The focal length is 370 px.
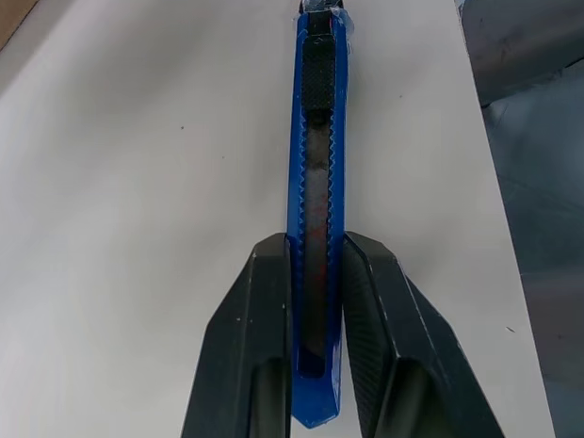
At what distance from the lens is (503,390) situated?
0.09 meters

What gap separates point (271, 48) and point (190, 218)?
58 millimetres

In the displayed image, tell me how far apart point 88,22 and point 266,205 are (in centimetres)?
10.7

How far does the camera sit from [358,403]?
0.253 ft

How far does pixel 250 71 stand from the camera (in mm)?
116

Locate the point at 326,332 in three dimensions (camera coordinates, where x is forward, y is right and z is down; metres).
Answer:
(0.088, 0.008, 0.027)

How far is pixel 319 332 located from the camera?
8.8cm

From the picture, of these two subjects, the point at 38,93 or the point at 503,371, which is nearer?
the point at 503,371

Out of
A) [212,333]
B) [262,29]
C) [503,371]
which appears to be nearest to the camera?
[212,333]

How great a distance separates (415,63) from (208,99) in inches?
2.49

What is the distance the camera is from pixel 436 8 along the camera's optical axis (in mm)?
107

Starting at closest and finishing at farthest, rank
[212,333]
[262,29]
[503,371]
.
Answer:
[212,333] < [503,371] < [262,29]

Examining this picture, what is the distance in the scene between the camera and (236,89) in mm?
116

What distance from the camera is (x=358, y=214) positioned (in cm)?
9.8

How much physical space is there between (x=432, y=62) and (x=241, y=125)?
0.06m

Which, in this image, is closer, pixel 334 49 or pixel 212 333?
pixel 212 333

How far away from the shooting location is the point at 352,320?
80 millimetres

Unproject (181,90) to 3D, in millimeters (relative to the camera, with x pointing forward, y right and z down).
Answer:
(123, -37, -43)

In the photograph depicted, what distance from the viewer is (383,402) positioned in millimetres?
63

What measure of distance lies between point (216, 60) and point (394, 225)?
0.08 metres

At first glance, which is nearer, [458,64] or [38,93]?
[458,64]

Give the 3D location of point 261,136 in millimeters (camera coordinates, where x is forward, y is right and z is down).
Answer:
(110, -9, -24)

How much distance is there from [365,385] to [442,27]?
0.321 feet
